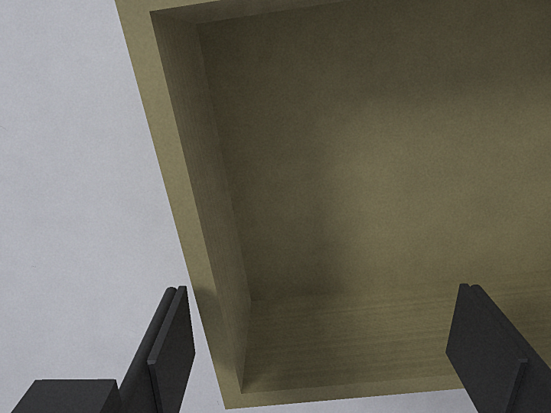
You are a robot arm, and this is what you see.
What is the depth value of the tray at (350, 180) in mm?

134 mm

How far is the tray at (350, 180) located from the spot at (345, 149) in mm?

12 mm

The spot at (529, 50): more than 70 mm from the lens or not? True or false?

true

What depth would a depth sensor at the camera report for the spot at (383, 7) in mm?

112 mm

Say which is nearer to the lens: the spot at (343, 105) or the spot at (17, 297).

the spot at (343, 105)

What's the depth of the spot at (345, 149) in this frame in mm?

130 mm

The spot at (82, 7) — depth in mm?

116 mm

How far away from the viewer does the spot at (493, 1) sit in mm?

111 mm

